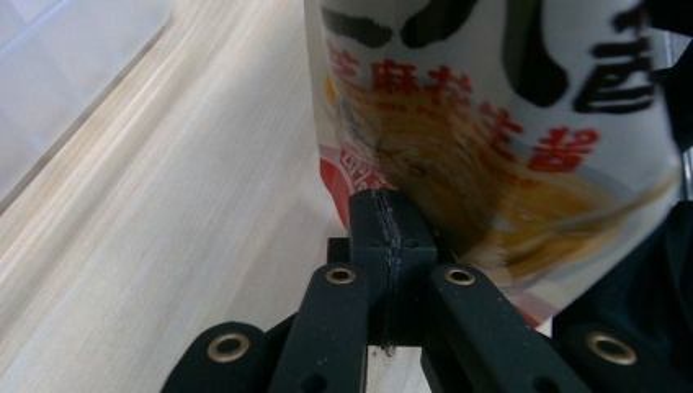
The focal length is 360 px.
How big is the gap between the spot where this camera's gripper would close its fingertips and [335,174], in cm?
2.1

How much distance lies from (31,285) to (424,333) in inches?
5.52

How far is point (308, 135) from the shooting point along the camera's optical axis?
175mm

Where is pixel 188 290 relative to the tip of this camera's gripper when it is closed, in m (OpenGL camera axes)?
(-0.070, -0.028, -0.022)

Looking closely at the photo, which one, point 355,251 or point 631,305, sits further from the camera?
point 631,305

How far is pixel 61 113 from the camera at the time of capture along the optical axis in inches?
5.58

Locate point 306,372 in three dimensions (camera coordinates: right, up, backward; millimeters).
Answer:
(-6, -24, -49)

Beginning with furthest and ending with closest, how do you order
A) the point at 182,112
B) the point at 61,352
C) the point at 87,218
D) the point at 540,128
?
1. the point at 182,112
2. the point at 87,218
3. the point at 61,352
4. the point at 540,128

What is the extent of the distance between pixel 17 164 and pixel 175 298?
0.077m

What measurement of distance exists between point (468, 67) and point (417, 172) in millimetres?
28

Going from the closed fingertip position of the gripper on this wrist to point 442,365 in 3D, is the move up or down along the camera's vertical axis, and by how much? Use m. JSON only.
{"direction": "down", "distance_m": 0.026}

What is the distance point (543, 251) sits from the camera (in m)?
0.076

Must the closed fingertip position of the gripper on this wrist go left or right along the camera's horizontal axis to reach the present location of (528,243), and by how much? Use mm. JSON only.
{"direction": "right", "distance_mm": 29}

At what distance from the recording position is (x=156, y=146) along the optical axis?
15.9cm

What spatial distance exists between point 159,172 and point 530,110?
0.147 meters

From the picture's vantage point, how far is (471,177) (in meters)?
0.072

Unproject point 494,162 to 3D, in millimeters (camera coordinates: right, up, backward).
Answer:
(27, 6, -65)

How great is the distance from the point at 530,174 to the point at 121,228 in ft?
0.482

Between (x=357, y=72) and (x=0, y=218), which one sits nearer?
(x=357, y=72)

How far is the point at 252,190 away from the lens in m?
0.158

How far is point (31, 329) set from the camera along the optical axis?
0.400ft

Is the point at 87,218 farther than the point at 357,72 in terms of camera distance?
Yes

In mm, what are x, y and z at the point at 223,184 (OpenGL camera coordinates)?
(-55, 6, -157)

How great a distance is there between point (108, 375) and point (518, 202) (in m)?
0.139

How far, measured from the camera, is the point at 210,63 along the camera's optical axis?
18.5cm

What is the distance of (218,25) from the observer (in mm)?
198

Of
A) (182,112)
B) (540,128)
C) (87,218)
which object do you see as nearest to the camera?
(540,128)
